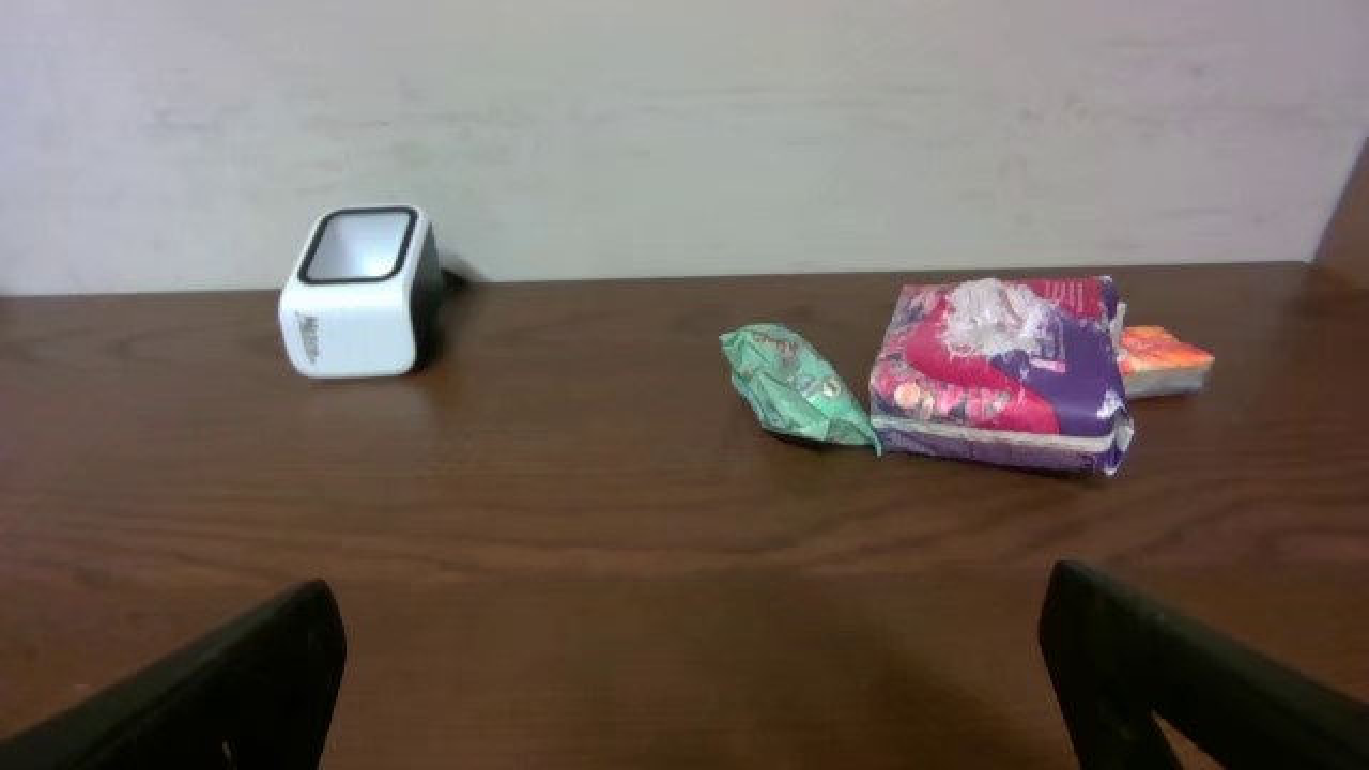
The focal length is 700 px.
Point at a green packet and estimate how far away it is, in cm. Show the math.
Location: (786, 381)
Opposite edges: (761, 425), (832, 370)
Apparent span = sqrt((832 - 761)^2 + (425 - 370)^2) = 90 px
Real span: about 5.2 cm
Depth = focal length * real span / apparent span = 700 * 5.2 / 90 = 40.4 cm
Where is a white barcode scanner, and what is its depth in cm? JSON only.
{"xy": [364, 287], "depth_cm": 45.3}
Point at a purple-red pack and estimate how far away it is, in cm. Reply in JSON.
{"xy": [995, 377], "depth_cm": 35.9}
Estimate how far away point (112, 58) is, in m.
0.524
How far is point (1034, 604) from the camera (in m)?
0.296
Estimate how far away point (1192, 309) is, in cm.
53.3
